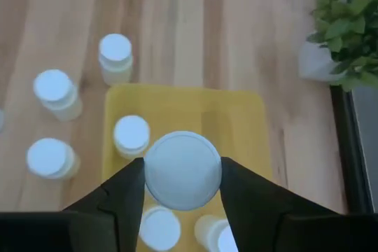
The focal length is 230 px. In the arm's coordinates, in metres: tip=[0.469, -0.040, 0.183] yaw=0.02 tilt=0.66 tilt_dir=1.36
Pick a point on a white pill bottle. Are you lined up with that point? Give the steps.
White pill bottle: pixel (182, 171)
Where the gripper would land if lowered straight down: (182, 166)
Gap right in the image ≈ -0.001 m
Gap up in the image ≈ -0.004 m
Image right, in the arm's axes = (cos(yaw), sin(yaw)) = (cos(0.02), sin(0.02)) = (1.000, 0.020)
Image up, in the arm's axes = (-sin(yaw), cos(yaw)) = (-0.020, 1.000)
Move = gap right × image right + gap up × image up = -0.001 × (1.000, 0.020) + (-0.004) × (-0.020, 1.000) = (-0.001, -0.004) m
Goal = tip + move = (0.469, -0.040) + (-0.001, -0.004) = (0.468, -0.044) m
Distance to move = √((-0.001)² + (-0.004)²) = 0.004 m
Lined up (within 0.02 m)? 0.004 < 0.02, so yes
